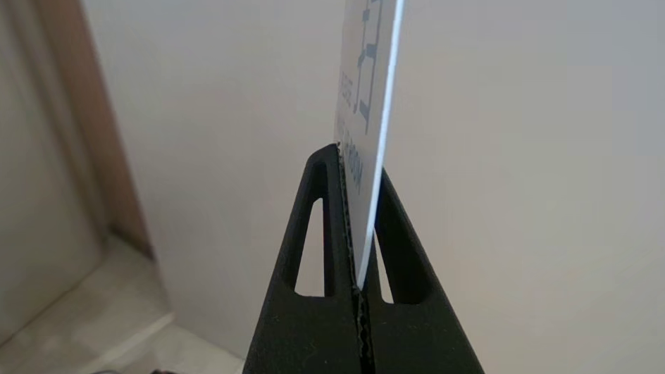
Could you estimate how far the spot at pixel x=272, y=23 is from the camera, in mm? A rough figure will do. 408 millimetres
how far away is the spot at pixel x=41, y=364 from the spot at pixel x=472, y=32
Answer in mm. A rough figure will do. 1008 millimetres
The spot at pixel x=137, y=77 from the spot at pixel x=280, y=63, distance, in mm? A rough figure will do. 215 millimetres
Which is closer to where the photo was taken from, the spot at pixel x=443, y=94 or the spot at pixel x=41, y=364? the spot at pixel x=443, y=94
